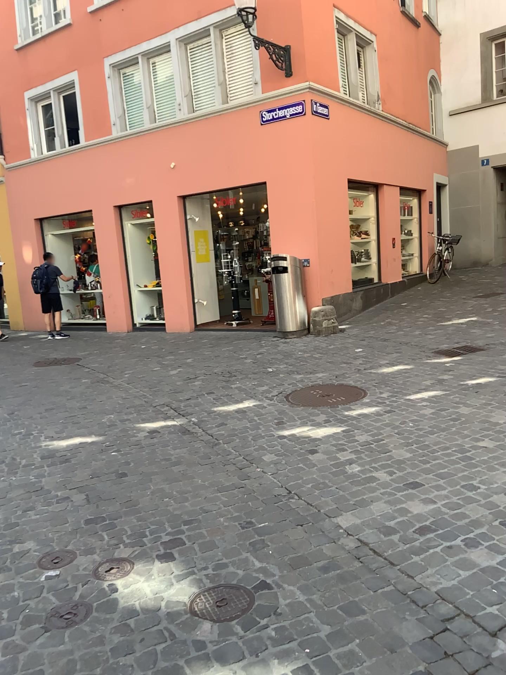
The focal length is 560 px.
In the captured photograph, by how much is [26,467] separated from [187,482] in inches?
49.6

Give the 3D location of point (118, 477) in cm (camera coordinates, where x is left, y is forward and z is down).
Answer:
(86, 360, 90)

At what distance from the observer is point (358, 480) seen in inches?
129

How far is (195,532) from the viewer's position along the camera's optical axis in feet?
9.15

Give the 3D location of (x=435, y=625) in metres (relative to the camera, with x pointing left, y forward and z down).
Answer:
(-0.64, 1.99, 1.02)

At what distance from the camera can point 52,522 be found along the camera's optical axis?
118 inches

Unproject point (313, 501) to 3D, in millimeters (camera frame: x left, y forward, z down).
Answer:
(-324, 3064, 899)

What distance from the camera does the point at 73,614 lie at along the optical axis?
2.18 meters

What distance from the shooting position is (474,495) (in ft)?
9.47

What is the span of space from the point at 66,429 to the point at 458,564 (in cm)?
346

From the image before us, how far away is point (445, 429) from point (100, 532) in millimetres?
2378

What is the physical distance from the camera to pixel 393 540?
2572 mm

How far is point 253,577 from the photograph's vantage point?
236 centimetres

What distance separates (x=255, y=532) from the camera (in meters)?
2.76

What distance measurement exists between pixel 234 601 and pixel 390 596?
602 millimetres

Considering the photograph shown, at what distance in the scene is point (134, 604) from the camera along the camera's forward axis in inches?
87.4
